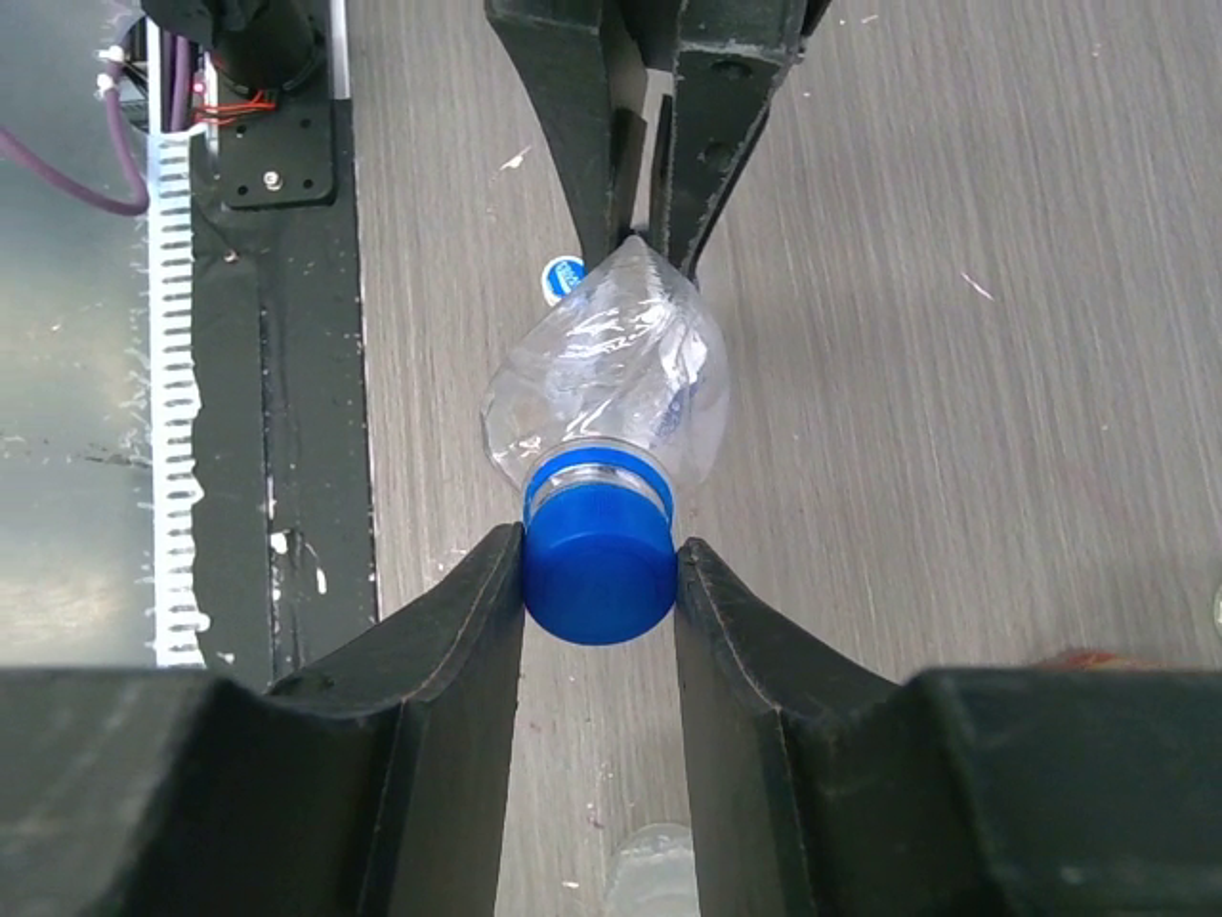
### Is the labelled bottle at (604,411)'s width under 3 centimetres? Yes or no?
no

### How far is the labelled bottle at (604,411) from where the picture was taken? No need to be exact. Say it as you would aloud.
seventeen centimetres

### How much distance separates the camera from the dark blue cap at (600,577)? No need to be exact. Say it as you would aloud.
thirteen centimetres

